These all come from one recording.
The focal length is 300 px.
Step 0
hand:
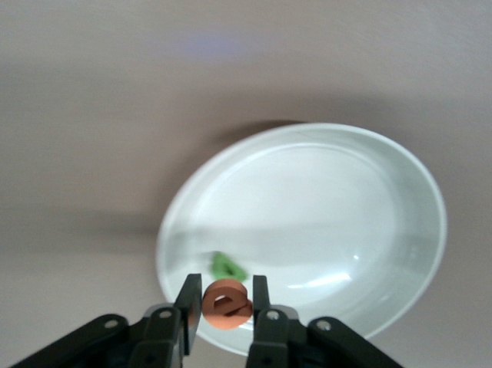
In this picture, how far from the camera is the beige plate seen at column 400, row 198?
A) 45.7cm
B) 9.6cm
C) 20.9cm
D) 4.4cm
C

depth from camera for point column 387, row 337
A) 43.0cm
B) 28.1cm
B

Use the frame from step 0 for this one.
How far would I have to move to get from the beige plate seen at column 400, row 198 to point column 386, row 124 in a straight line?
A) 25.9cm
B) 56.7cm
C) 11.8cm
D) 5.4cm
D

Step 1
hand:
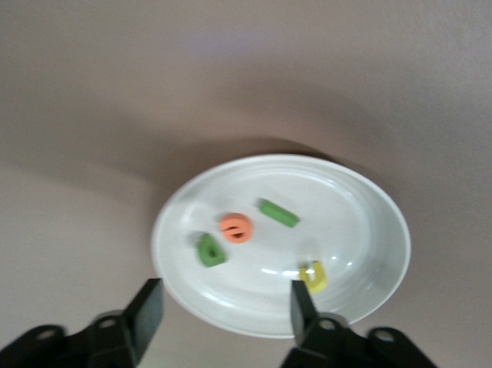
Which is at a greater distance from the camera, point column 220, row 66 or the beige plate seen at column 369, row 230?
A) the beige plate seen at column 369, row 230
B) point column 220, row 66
A

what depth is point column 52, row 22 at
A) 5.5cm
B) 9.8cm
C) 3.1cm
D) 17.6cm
D

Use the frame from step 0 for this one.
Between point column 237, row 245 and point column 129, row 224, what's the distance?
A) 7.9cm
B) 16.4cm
A

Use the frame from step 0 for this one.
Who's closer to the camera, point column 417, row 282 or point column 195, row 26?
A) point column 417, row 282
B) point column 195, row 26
B

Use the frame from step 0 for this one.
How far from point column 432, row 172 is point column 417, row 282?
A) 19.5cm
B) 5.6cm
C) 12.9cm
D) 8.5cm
D

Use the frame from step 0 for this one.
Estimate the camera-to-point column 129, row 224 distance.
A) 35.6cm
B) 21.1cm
B

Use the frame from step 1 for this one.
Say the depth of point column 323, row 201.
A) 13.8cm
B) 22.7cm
B

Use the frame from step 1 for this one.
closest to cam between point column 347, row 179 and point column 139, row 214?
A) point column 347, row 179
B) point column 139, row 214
A

